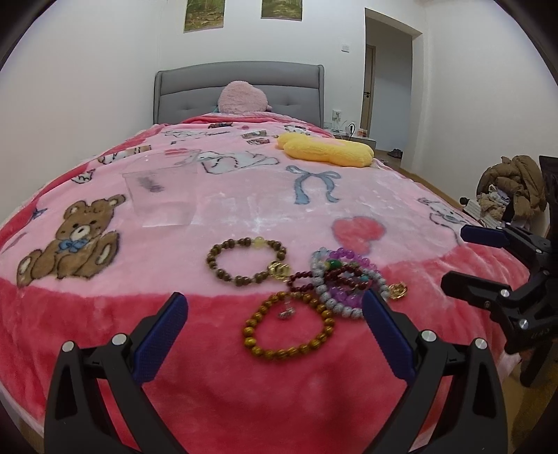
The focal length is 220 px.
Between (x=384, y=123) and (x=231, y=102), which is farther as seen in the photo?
(x=384, y=123)

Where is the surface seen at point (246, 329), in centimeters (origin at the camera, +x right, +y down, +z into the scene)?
(-2.1, 6.5, 13.8)

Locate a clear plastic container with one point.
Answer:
(162,190)

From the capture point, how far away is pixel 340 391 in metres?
0.105

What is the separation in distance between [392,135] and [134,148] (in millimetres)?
3883

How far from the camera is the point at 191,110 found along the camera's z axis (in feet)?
5.037

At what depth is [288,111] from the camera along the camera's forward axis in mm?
1645

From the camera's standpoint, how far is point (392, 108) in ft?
9.417

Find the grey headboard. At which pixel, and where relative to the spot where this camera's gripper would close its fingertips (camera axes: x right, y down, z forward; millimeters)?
(240, 72), offset (-316, -1471, 1353)

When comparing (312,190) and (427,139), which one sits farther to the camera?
(427,139)

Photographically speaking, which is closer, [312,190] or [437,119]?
[312,190]

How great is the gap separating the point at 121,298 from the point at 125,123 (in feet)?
5.215

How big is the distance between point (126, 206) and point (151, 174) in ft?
0.479

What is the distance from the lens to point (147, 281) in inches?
6.62

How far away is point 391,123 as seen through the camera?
3020 millimetres

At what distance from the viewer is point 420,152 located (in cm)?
210.5

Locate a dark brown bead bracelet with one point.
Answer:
(246, 262)

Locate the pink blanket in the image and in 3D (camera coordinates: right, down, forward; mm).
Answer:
(244,210), at (-44, -34, 292)

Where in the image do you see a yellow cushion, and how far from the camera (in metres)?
(328,152), 0.554 metres

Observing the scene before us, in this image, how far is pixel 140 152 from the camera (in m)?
0.632

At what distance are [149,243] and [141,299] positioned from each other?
0.273 feet

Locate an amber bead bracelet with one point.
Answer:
(289, 327)

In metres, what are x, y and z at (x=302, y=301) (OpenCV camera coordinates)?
(0.021, 0.055, 0.169)
